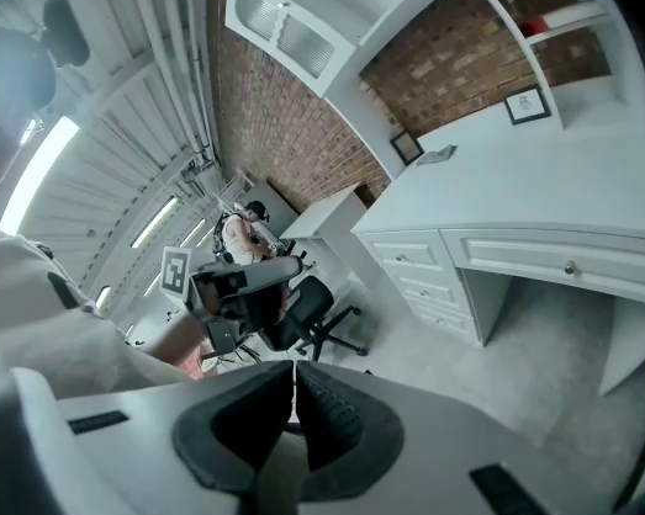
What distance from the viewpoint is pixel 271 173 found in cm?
239.4

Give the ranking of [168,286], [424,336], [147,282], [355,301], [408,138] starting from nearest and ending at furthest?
[168,286], [408,138], [424,336], [355,301], [147,282]

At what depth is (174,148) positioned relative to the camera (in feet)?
7.25

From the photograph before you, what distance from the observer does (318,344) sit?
1310mm

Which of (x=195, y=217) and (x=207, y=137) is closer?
(x=207, y=137)

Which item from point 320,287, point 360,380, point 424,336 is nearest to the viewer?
point 360,380

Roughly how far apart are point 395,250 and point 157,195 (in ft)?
11.78

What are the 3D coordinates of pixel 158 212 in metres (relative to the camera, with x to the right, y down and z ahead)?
(-2.793, -0.845, 2.500)

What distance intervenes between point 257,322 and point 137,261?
4814mm

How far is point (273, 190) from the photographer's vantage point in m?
2.70

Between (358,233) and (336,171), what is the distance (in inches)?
41.28

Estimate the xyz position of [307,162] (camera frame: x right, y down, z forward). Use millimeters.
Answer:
(-128, -930, 1725)

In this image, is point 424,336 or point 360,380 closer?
point 360,380

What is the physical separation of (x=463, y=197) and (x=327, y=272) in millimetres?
1947

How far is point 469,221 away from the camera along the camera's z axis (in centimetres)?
37.1

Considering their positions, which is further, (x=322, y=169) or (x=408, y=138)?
(x=322, y=169)

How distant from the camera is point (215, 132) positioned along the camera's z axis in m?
2.29

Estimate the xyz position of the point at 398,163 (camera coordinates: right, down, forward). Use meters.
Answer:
(0.395, -0.482, 0.893)

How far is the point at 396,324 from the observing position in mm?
1181

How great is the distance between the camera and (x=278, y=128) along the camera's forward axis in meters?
1.55

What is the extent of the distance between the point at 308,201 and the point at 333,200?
0.81 m

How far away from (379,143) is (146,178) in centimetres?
329.9

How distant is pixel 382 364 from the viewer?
103.4cm
